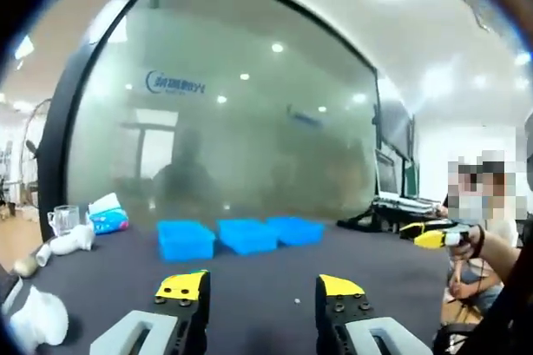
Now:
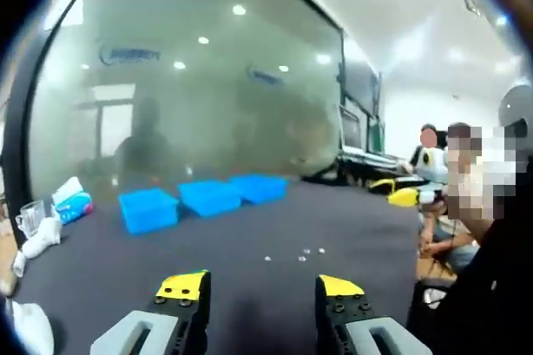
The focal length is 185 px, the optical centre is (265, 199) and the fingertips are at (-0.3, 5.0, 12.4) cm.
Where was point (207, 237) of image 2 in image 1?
[242, 274]
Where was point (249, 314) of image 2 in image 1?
[268, 344]
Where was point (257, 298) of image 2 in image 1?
[278, 331]
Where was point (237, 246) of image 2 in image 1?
[269, 285]
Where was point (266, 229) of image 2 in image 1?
[299, 272]
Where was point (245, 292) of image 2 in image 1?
[267, 325]
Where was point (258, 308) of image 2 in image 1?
[279, 341]
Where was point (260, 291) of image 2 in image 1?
[283, 326]
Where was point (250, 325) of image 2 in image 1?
[268, 354]
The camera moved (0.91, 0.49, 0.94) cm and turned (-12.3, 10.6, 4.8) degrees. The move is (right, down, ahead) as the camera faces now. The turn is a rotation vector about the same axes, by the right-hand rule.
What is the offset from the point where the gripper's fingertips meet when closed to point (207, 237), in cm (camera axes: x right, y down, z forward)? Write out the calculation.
Same point in image 1: (242, 274)
Lens distortion: small
Without the rotation = (242, 274) rotated by (12.3, -10.6, -4.8) degrees = (213, 236)
Disparity in x = 213 − 207 = 6 px, too small to triangulate
Estimated depth ≈ 31.8 cm
Right of the camera ≈ -10.5 cm
Down from the camera ≈ 6.9 cm
Offset = (right, down, depth) − fingertips = (-10.5, 6.9, 31.8) − (-0.3, 5.0, 12.4) = (-10.2, 1.9, 19.4) cm
Between the fingers? no
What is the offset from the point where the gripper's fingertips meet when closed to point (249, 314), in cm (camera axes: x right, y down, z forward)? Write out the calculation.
Same point in image 1: (268, 344)
Lens distortion: too large to triangulate
Estimated depth ≈ 16.0 cm
Right of the camera ≈ -1.7 cm
Down from the camera ≈ 11.7 cm
Offset = (right, down, depth) − fingertips = (-1.7, 11.7, 16.0) − (-0.3, 5.0, 12.4) = (-1.4, 6.7, 3.6) cm
Between the fingers? no
